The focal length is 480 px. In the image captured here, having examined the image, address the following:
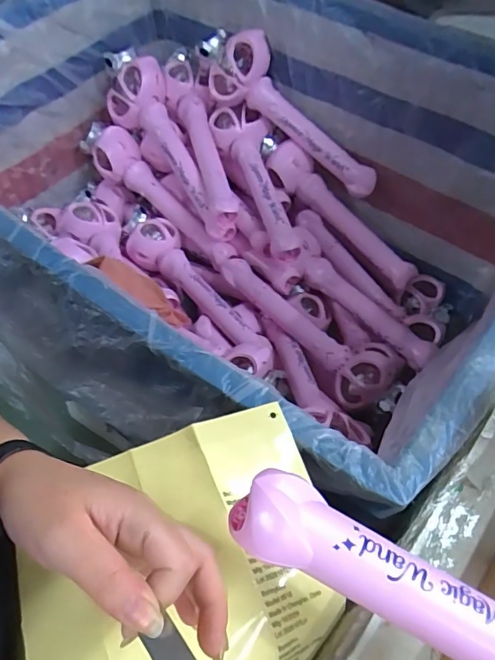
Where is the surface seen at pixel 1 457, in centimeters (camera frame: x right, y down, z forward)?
(-13.1, 6.9, 23.4)

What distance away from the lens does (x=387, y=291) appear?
2.910 ft

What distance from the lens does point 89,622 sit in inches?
10.33

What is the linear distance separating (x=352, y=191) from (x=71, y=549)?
0.832 meters

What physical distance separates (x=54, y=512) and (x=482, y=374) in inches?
13.88

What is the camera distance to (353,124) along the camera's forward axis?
86.9 centimetres

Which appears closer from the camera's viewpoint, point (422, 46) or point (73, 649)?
point (73, 649)

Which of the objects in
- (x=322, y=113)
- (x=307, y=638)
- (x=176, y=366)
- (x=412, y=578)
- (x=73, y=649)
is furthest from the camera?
(x=322, y=113)

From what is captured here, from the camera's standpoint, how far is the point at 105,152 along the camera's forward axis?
35.60 inches

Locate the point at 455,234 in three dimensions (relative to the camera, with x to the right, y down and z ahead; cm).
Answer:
(33.8, -14.2, 88.0)

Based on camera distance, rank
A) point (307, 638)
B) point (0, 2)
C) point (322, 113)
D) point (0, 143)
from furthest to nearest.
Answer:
point (322, 113), point (0, 143), point (0, 2), point (307, 638)

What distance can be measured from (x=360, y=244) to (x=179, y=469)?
673 mm

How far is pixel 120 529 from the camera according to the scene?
20.5cm

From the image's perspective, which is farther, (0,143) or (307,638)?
(0,143)

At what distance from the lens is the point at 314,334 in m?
0.801

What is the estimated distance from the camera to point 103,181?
0.958m

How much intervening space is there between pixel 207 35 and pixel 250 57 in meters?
0.094

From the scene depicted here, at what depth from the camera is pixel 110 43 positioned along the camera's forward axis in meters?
0.854

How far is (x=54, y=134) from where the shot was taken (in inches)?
33.83

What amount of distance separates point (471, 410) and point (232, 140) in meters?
0.663

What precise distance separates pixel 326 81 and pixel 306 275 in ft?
0.957

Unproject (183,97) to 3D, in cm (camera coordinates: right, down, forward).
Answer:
(-11.8, -37.8, 89.6)
